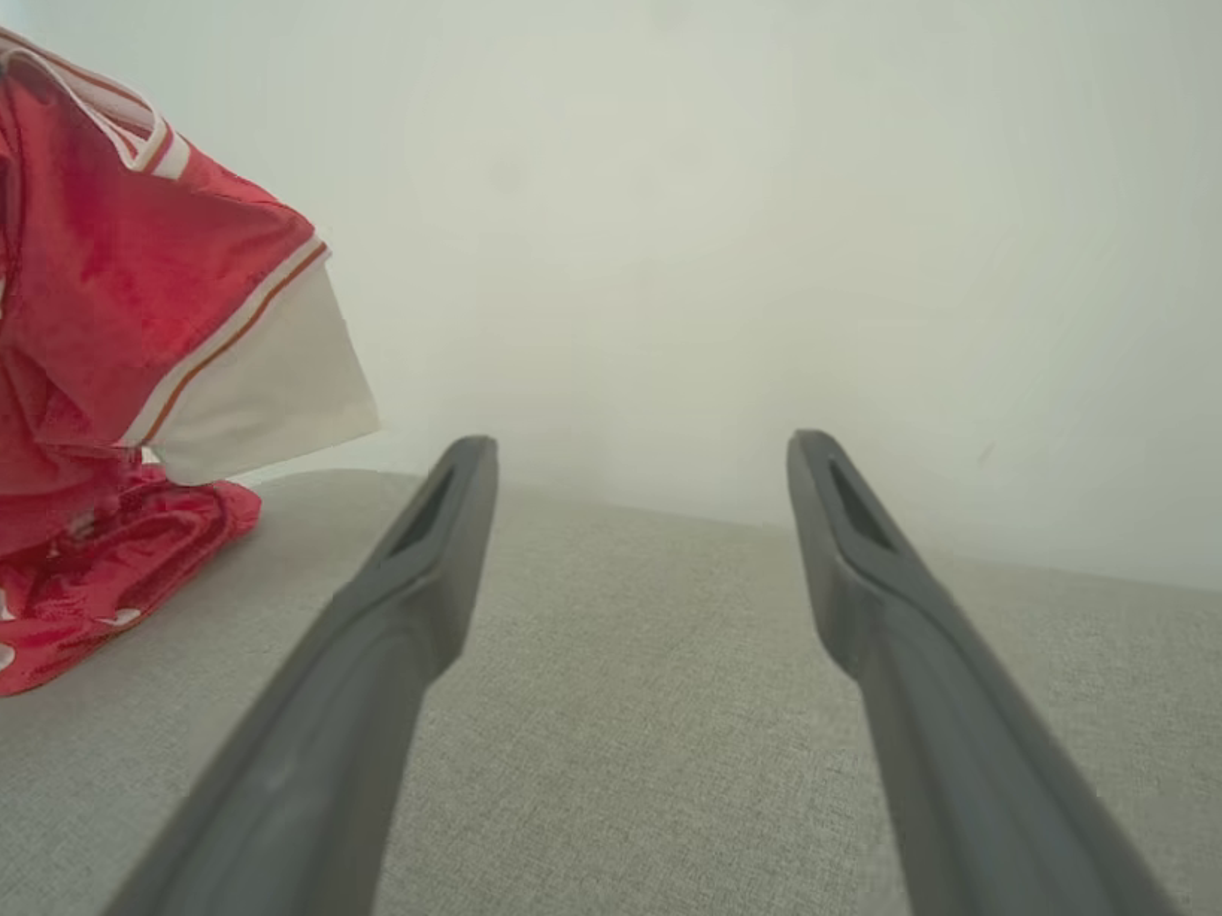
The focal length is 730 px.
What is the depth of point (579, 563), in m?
0.43
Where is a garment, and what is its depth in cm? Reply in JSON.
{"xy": [93, 284], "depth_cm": 32.0}
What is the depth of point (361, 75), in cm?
68.5
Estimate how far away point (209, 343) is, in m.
0.35
